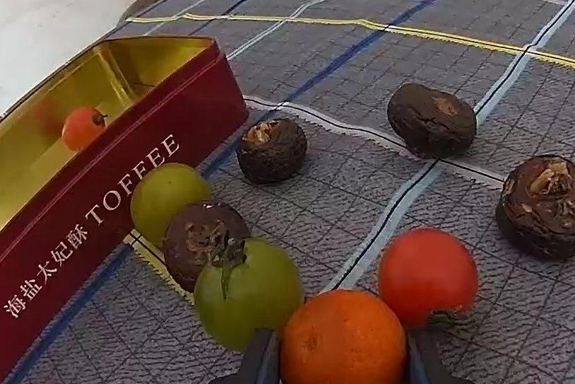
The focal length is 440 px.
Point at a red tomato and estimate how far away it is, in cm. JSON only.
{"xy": [427, 276], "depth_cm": 12.3}
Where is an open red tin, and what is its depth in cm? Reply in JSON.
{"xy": [89, 247], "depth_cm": 18.5}
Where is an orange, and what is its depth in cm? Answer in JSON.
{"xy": [344, 351], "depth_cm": 10.5}
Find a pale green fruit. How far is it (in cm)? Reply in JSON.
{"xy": [164, 194], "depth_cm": 16.8}
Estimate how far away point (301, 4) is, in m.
0.361
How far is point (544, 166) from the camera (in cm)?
13.8
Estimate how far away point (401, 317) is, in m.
0.125
